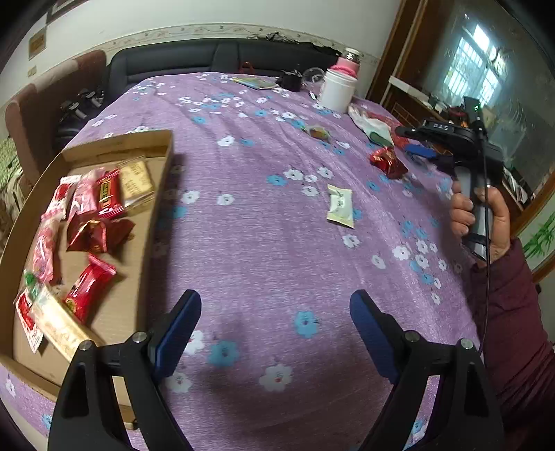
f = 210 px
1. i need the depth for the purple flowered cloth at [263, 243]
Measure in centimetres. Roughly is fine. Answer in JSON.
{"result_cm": 20}
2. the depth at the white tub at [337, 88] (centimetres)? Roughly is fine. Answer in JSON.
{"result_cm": 42}
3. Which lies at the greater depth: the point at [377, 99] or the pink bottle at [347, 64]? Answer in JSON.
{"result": "point at [377, 99]"}
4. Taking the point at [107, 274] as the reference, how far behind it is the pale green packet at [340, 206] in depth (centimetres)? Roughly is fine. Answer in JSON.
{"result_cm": 12}
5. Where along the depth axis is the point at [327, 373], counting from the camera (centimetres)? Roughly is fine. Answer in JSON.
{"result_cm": 14}
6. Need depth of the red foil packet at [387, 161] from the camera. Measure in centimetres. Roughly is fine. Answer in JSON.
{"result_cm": 33}
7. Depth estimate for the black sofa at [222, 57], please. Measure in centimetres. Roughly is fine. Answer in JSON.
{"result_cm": 101}
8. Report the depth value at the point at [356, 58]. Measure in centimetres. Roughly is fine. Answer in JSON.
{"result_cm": 43}
